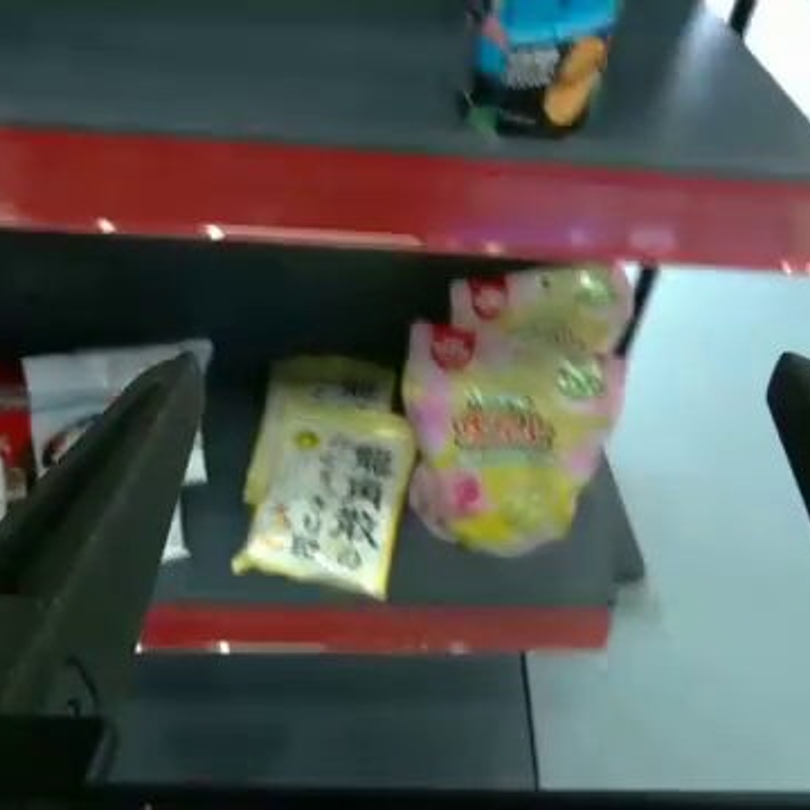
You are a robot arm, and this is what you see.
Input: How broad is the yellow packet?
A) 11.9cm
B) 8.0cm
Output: A
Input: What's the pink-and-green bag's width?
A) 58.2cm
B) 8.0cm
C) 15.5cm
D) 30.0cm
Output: C
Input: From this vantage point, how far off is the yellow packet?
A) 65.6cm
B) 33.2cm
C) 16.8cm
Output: A
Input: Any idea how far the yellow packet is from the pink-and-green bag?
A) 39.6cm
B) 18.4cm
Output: B
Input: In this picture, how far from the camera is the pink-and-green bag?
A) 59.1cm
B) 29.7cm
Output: A
